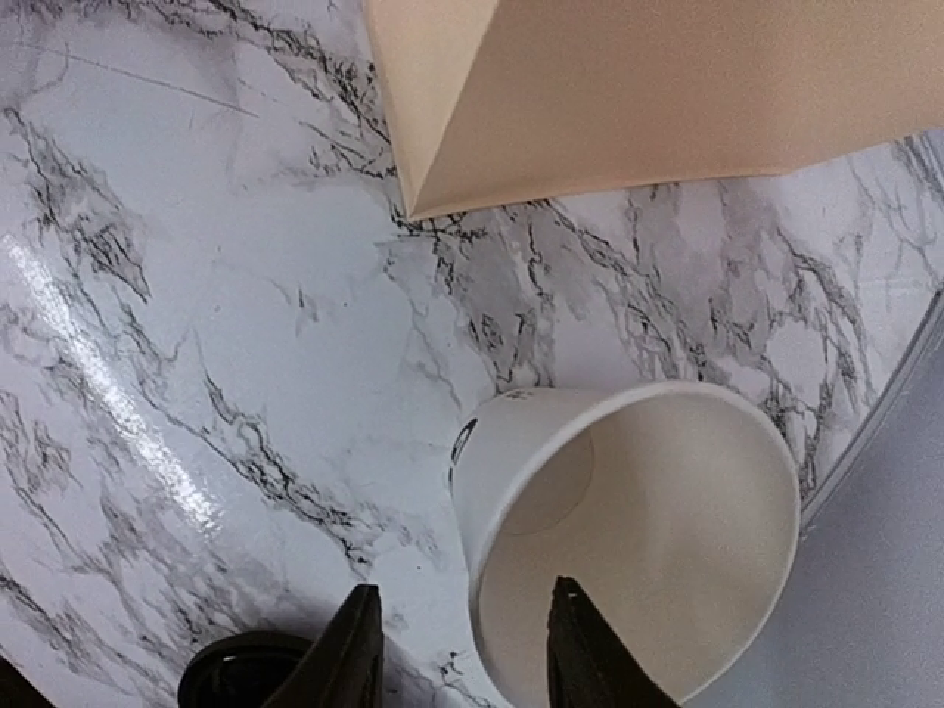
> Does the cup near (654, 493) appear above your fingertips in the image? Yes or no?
Yes.
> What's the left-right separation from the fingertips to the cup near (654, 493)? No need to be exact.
Right by 6 centimeters.
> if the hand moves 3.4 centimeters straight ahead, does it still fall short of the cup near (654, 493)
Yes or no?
Yes.
